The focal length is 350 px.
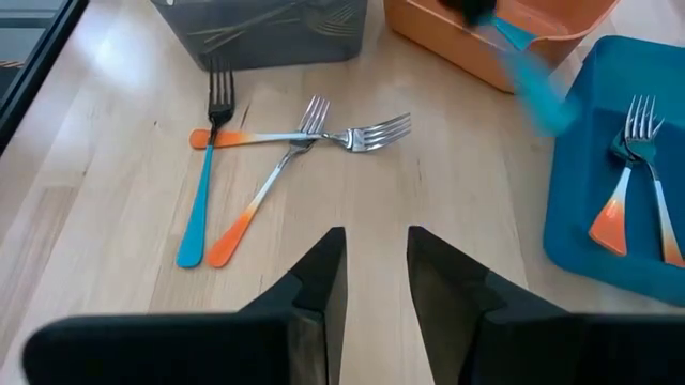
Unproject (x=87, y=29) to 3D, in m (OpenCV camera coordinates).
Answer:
(-0.301, -0.196, 0.409)

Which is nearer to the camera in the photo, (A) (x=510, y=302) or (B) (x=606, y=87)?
(A) (x=510, y=302)

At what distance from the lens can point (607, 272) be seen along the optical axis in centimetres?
23.0

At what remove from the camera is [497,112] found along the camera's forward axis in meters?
0.325

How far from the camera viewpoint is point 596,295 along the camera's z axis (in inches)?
9.80

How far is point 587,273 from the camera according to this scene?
0.247 m

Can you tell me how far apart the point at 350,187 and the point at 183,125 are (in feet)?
0.576

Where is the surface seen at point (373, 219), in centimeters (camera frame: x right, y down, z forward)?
(2.6, 2.1, 28.3)

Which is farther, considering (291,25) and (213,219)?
(291,25)

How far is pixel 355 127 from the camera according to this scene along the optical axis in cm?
32.4

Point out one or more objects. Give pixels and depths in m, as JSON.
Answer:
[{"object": "blue tray", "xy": [642, 246], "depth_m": 0.261}, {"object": "grey tray", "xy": [268, 33], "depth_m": 0.332}]

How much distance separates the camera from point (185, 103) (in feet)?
1.141

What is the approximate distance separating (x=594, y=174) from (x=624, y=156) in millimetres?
29

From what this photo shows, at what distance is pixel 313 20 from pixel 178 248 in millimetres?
236

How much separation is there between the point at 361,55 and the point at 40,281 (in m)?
0.350

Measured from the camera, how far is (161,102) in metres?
0.350

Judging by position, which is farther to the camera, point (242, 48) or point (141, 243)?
point (242, 48)

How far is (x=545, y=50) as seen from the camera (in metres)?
0.270
